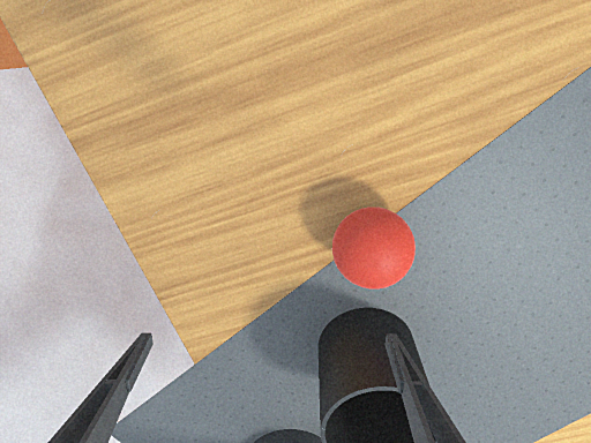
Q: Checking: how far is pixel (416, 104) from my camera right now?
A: 11.3 inches, roughly.
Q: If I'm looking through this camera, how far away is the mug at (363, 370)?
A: Depth: 11.3 inches.
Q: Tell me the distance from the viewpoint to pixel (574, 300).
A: It's 13.5 inches away.
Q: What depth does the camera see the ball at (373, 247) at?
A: Estimated at 10.6 inches.
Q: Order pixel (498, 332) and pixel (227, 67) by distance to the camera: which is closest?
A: I'd say pixel (227, 67).
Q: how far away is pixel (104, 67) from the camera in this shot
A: It's about 11.2 inches away.
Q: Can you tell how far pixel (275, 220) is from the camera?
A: Pixel (275, 220) sits about 12.8 inches away.
